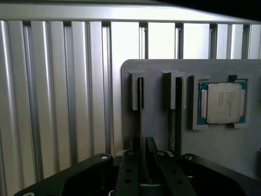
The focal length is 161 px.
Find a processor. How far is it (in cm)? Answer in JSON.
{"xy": [223, 103], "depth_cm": 16.7}
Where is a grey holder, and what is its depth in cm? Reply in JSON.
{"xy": [212, 151], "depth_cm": 18.7}
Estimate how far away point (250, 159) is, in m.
0.19
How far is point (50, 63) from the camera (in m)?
0.17
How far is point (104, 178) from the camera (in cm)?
9.8
